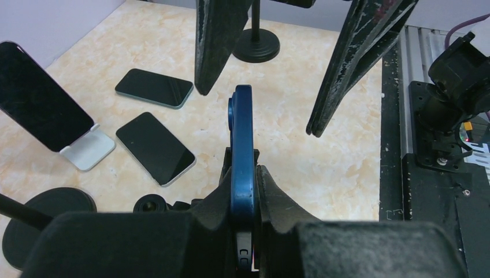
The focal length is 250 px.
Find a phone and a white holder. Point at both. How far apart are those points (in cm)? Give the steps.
Phone: pixel (164, 156), depth ≈ 40.5 cm
White holder: pixel (94, 145), depth ≈ 41.9 cm
Gap in the image plane ≈ 12.5 cm
Depth gap = 41.9 - 40.5 = 1.4 cm
Straight-line distance = √(gap in the image plane² + depth gap²) = √(12.5² + 1.4²) = 12.6 cm
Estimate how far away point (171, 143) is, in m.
0.420
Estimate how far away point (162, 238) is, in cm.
3.5
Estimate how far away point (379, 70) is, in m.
0.530
